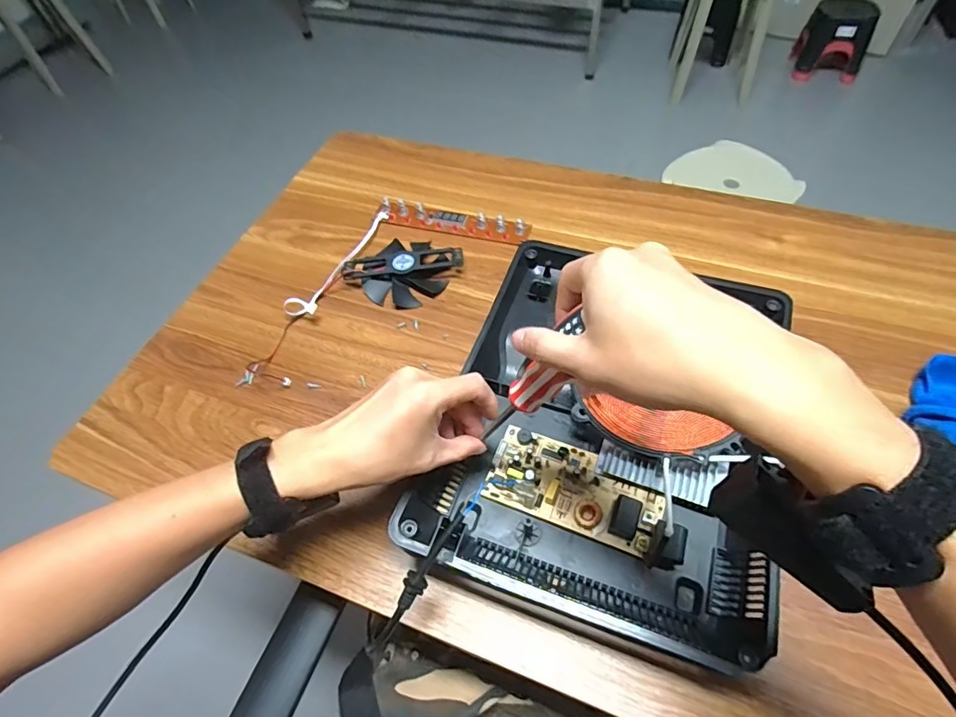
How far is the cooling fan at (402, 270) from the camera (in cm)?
60.3
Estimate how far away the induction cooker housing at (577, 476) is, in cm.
45.0
